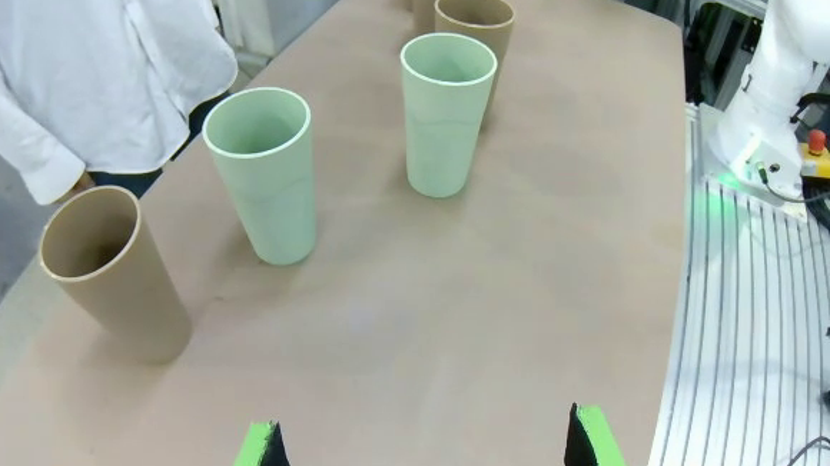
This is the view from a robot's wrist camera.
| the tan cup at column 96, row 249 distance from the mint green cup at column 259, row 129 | 177 millimeters. |
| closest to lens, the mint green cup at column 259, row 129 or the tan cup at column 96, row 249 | The tan cup. |
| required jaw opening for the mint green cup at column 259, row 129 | 76 millimeters. |
